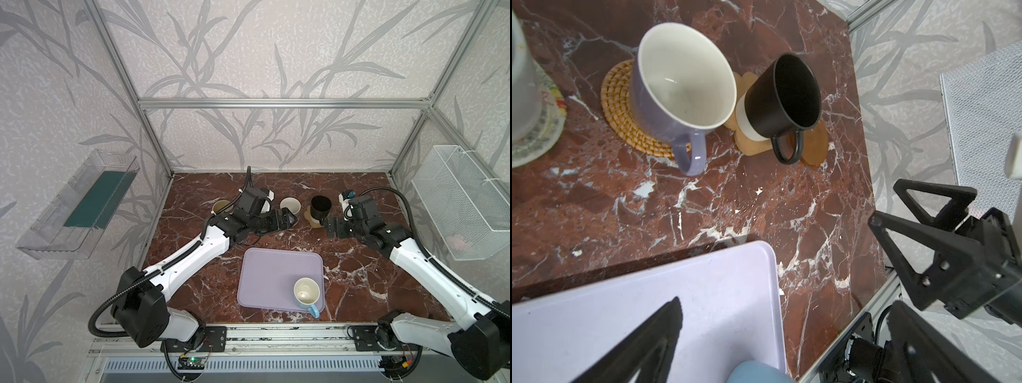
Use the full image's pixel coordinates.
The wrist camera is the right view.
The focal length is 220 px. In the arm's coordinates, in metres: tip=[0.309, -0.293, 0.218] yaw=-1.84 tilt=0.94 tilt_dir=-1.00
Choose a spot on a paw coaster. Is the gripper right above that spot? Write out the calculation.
Paw coaster: at (747, 146)
Going straight down, the gripper lands at: (659, 266)
Gap right in the image ≈ 0.108 m
Gap up in the image ≈ 0.157 m
Image right, in the arm's axes = (cos(yaw), sin(yaw)) = (cos(-1.84), sin(-1.84)) = (-0.266, -0.964)
Image up, in the arm's axes = (-sin(yaw), cos(yaw)) = (0.964, -0.266)
Move = gap right · image right + gap up · image up = 0.108 · (-0.266, -0.964) + 0.157 · (0.964, -0.266) = (0.123, -0.146) m
Goal = tip + move = (0.309, -0.293) + (0.123, -0.146) = (0.432, -0.439) m
Distance to move = √(0.123² + (-0.146)²) = 0.191 m
Lined up (within 0.02 m)? 0.191 ≥ 0.02, so no
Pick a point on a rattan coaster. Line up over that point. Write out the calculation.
Rattan coaster: at (618, 109)
Going straight down, the gripper lands at: (659, 266)
Gap right in the image ≈ -0.053 m
Gap up in the image ≈ 0.154 m
Image right, in the arm's axes = (cos(yaw), sin(yaw)) = (cos(-1.84), sin(-1.84)) = (-0.266, -0.964)
Image up, in the arm's axes = (-sin(yaw), cos(yaw)) = (0.964, -0.266)
Move = gap right · image right + gap up · image up = -0.053 · (-0.266, -0.964) + 0.154 · (0.964, -0.266) = (0.163, 0.010) m
Goal = tip + move = (0.309, -0.293) + (0.163, 0.010) = (0.472, -0.283) m
Distance to move = √(0.163² + 0.010²) = 0.163 m
Already lined up (within 0.02 m)? 0.163 ≥ 0.02, so no
